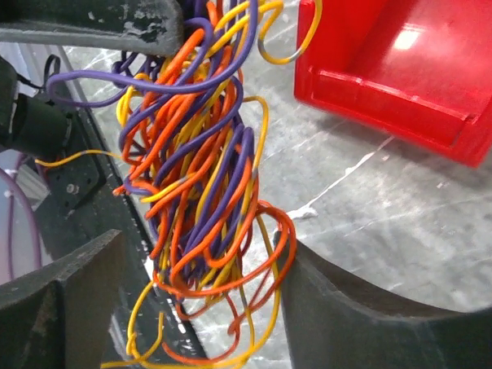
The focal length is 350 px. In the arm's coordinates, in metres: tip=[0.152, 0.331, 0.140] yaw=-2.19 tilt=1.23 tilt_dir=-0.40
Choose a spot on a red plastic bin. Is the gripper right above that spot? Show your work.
Red plastic bin: at (423, 67)
Going straight down, the gripper lands at: (298, 264)
Offset right in the image: about 0.098 m
Offset up in the image: about 0.125 m
Image right, in the arm's axes = (cos(yaw), sin(yaw)) = (cos(-2.19), sin(-2.19)) = (-0.580, -0.814)
Image up, in the arm's axes = (-sin(yaw), cos(yaw)) = (0.814, -0.580)
Move = offset right * image right + offset up * image up = 0.098 * (-0.580, -0.814) + 0.125 * (0.814, -0.580) = (0.045, -0.152) m
New position = tip + move = (0.152, 0.331) + (0.045, -0.152) = (0.197, 0.179) m
Length of the move = sqrt(0.045^2 + (-0.152)^2) = 0.159 m
Lined up (within 0.02 m)? 0.159 >= 0.02, so no
